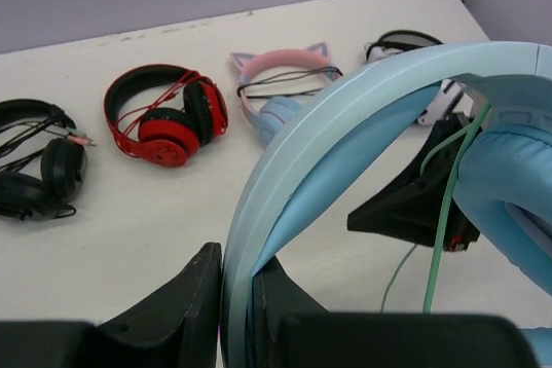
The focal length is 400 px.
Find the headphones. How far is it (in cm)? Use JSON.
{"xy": [171, 133], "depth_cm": 53.3}
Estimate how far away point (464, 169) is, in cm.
17.9
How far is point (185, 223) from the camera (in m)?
0.567
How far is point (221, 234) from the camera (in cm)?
56.5
